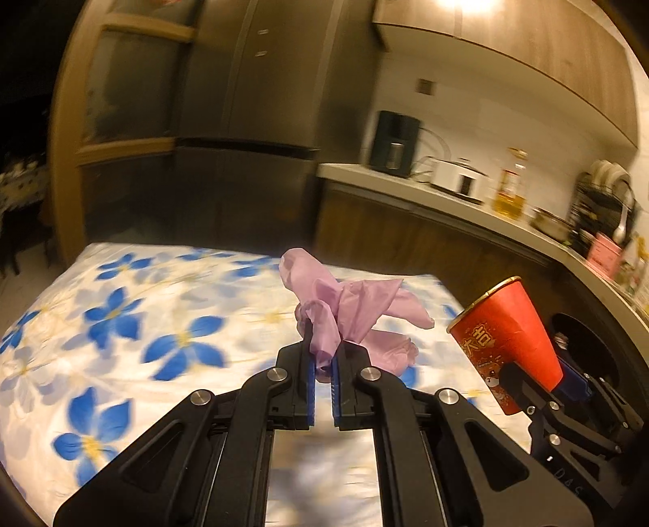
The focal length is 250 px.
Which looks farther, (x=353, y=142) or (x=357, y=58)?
(x=353, y=142)

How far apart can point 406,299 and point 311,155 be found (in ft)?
2.41

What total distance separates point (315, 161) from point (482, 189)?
729mm

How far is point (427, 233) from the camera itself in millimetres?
807

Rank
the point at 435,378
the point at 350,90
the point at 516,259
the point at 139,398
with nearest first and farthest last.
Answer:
the point at 139,398, the point at 435,378, the point at 516,259, the point at 350,90

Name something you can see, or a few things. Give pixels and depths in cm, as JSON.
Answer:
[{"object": "crumpled purple glove", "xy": [349, 312], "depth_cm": 11.9}]

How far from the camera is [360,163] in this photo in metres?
1.27

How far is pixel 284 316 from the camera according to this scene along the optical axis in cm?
30.9

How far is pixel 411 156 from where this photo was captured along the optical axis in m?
1.02

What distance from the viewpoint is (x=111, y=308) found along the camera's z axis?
9.26 inches

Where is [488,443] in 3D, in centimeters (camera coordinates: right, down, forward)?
(4.6, 5.0, 4.5)

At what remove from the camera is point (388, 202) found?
32.37 inches

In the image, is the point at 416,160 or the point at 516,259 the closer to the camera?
the point at 516,259

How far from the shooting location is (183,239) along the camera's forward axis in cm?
107.9

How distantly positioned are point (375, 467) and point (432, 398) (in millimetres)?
150

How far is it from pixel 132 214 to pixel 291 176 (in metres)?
0.83

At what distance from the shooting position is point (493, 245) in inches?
28.57

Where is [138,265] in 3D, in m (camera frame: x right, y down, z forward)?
(-0.307, 0.000, 0.334)
